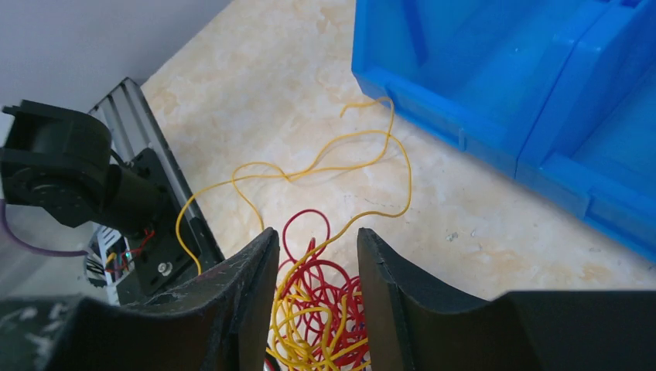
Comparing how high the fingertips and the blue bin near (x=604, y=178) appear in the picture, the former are lower.
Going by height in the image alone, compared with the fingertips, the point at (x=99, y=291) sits lower.
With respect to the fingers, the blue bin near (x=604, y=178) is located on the right.
